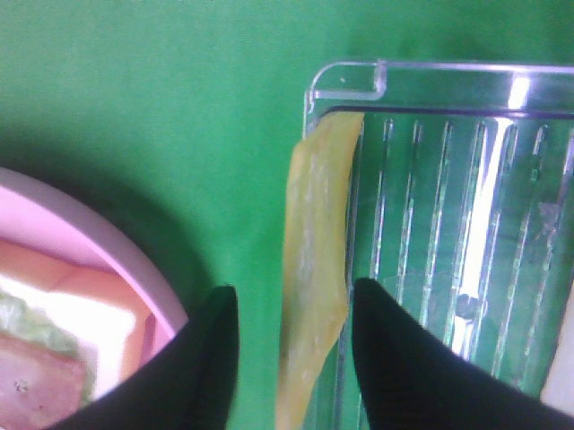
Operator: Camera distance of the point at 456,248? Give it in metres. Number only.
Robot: 0.185
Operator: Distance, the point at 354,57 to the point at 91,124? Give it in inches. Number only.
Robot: 4.4
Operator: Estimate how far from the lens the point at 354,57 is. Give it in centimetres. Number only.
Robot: 16.9
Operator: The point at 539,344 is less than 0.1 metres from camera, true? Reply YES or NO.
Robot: NO.
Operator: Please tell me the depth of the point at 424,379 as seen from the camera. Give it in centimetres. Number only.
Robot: 7.3
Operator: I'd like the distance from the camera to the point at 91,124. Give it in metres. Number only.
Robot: 0.188
